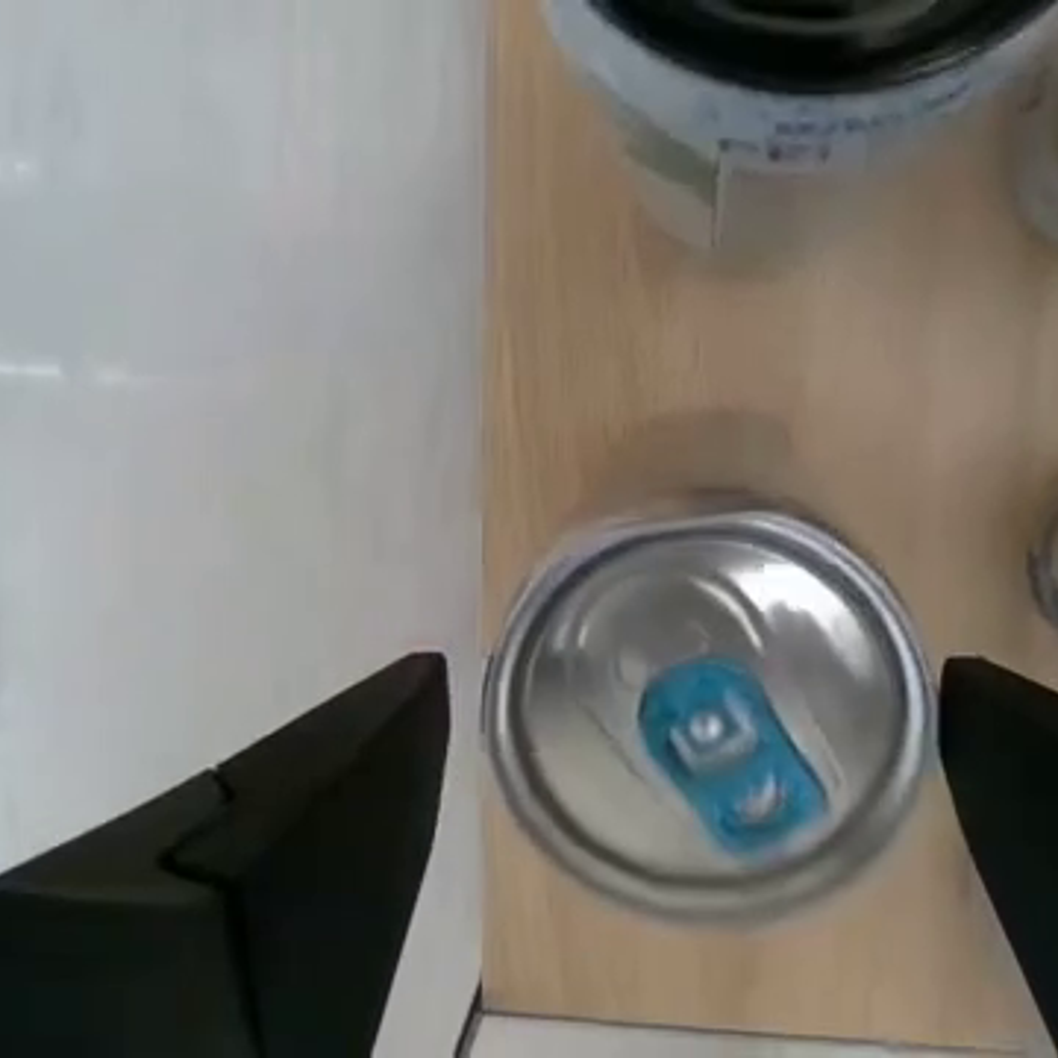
Which is more close to camera, the can located at x=706, y=692 or the silver canned beverage located at x=771, y=92?
A: the silver canned beverage
B: the can
A
For a two-finger grasp, how wide is the can located at x=706, y=692?
A: 21 centimetres
B: 10 centimetres
C: 5 centimetres
D: 43 centimetres
C
In the actual world, the can located at x=706, y=692 is how far from the silver canned beverage located at x=771, y=92?
A: 14 centimetres
B: 6 centimetres
B
